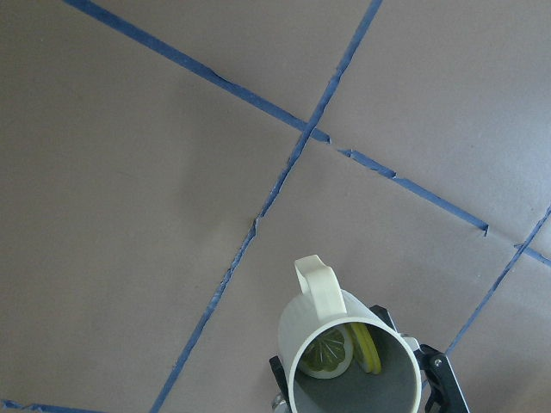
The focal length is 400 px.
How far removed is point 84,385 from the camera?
44.4cm

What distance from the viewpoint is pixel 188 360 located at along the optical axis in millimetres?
473

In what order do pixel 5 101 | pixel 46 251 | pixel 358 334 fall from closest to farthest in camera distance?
1. pixel 358 334
2. pixel 5 101
3. pixel 46 251

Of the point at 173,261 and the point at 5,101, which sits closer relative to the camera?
the point at 5,101

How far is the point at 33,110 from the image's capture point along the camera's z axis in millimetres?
328

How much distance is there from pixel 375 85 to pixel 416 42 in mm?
59

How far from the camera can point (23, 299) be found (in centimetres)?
38.5

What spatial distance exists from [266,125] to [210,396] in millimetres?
348

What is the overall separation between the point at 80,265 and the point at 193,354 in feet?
0.557

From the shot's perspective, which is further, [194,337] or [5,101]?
[194,337]

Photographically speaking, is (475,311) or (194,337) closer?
(194,337)

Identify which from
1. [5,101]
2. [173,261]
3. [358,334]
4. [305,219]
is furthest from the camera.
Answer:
[305,219]

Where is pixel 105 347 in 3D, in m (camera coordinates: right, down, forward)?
(-0.185, 0.150, 0.433)

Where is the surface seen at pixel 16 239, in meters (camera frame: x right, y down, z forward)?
(-0.235, 0.028, 0.362)

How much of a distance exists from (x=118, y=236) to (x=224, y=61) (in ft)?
0.636

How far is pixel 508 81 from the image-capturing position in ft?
1.513

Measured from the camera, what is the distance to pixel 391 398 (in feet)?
0.921

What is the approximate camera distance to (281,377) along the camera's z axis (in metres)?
0.282

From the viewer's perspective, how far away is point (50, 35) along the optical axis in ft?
1.022

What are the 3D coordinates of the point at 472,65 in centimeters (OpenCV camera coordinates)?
(21.5, -15.7, 43.8)

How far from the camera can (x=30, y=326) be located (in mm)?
398

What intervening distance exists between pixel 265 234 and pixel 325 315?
0.194 metres

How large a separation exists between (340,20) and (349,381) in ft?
1.037
